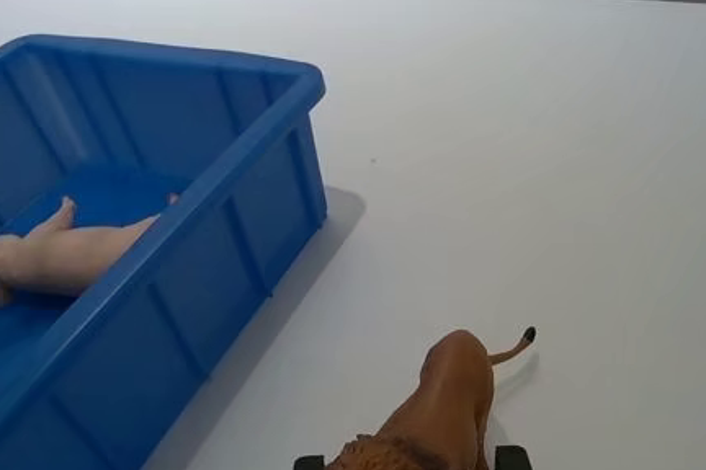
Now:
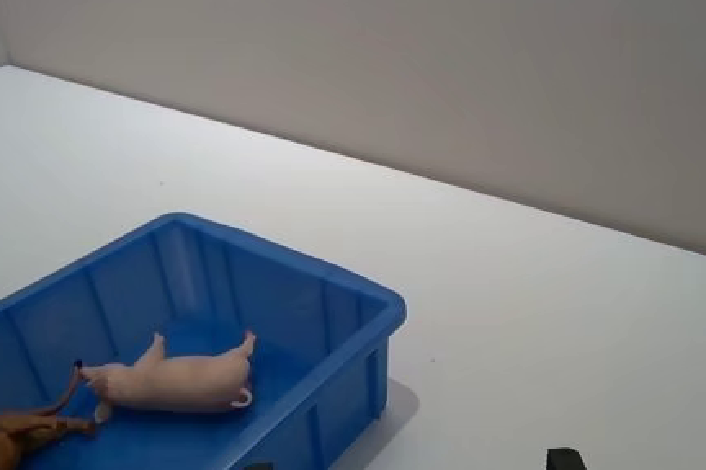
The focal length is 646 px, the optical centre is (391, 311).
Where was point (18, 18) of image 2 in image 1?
out of view
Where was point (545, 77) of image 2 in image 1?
out of view
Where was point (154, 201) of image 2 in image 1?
hidden
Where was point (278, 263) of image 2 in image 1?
[161, 65]
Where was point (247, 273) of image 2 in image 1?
[131, 92]
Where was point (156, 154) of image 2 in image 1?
[16, 18]
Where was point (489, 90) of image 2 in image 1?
out of view
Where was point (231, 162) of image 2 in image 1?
[106, 10]
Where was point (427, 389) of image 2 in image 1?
[372, 190]
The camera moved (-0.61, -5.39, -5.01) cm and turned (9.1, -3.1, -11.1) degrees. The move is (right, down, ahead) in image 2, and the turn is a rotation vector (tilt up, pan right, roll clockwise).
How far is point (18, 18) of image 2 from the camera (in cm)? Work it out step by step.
In image 1: out of view, so can't triangulate
Depth ≈ 80.2 cm
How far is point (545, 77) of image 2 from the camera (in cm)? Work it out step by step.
In image 1: out of view, so can't triangulate
Depth ≈ 49.1 cm
